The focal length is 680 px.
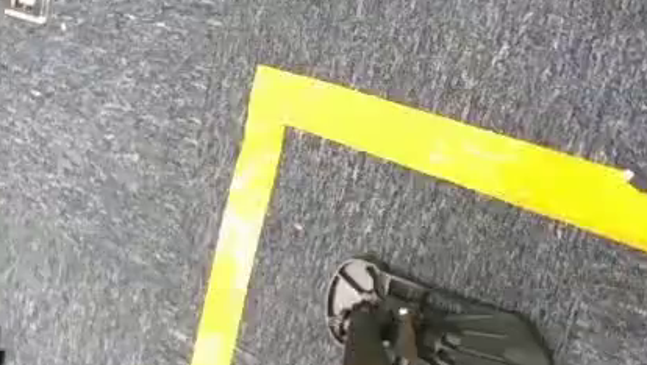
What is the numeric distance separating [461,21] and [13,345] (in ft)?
2.981

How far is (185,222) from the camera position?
886 mm

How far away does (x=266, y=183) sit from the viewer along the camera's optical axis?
0.803m

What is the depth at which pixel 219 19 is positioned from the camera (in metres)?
0.834

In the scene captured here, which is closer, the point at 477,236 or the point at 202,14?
the point at 477,236

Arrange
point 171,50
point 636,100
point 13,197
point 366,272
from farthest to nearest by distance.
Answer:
1. point 13,197
2. point 171,50
3. point 366,272
4. point 636,100

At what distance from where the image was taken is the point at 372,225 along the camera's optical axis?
0.722m

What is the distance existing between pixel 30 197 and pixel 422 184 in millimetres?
689

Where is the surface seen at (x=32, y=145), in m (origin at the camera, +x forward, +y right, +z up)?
(1.074, -0.457, 0.059)

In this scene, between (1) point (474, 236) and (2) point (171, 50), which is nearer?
(1) point (474, 236)

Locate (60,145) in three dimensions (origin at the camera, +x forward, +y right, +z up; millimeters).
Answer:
(1035, -398, 57)

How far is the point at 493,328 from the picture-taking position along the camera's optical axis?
63.2cm

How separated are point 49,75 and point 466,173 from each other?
69.7 cm

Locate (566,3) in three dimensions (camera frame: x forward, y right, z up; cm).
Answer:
(59.3, 21.8, 16.0)

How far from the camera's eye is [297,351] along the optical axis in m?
0.793

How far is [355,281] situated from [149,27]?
17.82 inches

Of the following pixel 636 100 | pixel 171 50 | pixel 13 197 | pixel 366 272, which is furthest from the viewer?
pixel 13 197

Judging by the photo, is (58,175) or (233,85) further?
(58,175)

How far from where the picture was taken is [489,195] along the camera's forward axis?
644 millimetres

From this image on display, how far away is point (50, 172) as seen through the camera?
41.42 inches

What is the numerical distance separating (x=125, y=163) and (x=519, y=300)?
0.571 meters

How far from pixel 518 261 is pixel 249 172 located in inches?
13.30

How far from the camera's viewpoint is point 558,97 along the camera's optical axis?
1.973ft
